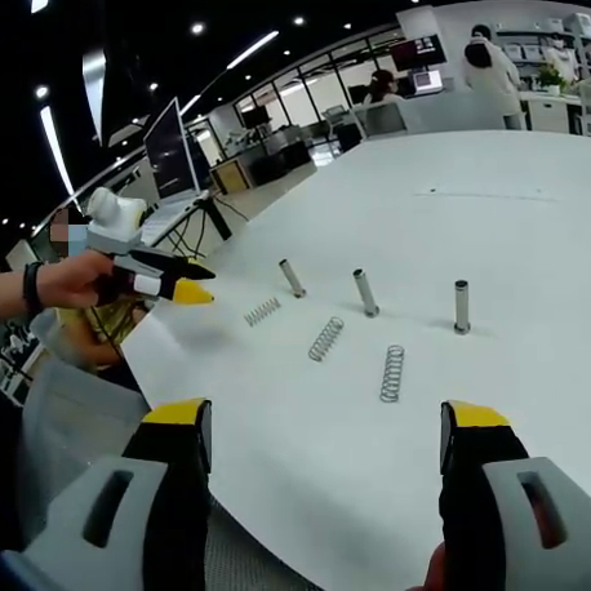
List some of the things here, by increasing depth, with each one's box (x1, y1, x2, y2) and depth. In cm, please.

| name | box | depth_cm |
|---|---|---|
| metal spring | [379, 345, 405, 403] | 22.1 |
| metal cylinder pin | [454, 280, 471, 334] | 23.2 |
| metal cylinder pin | [354, 268, 379, 317] | 29.5 |
| metal spring | [308, 317, 345, 363] | 30.1 |
| metal spring | [244, 297, 281, 326] | 38.5 |
| black computer monitor | [145, 98, 200, 199] | 53.9 |
| white chair | [352, 101, 406, 138] | 180.2 |
| black computer monitor | [241, 107, 271, 129] | 440.5 |

